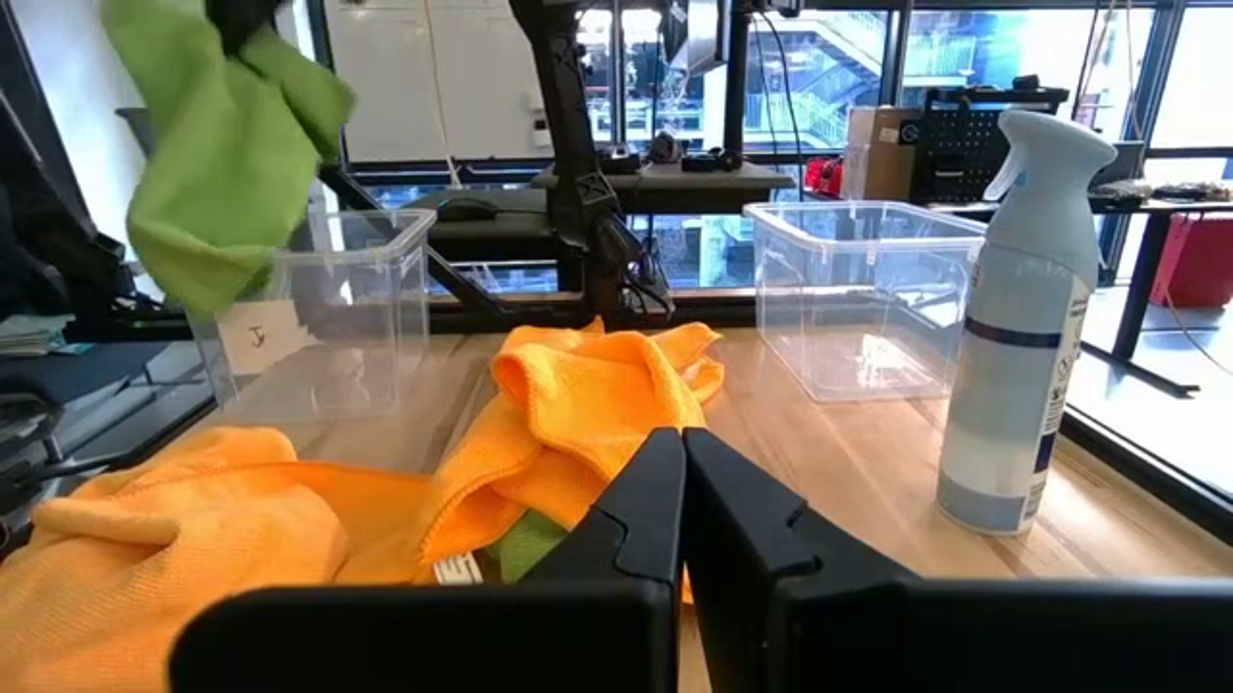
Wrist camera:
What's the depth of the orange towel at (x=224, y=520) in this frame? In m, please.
Roughly 0.297 metres from the viewpoint.
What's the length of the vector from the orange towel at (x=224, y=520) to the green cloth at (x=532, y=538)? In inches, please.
It comes to 5.8 inches.
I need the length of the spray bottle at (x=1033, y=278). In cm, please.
Estimated 23.8 centimetres.
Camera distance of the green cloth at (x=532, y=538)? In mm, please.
Roughly 321 millimetres.
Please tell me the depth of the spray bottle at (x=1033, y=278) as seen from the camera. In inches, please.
About 13.0 inches from the camera.
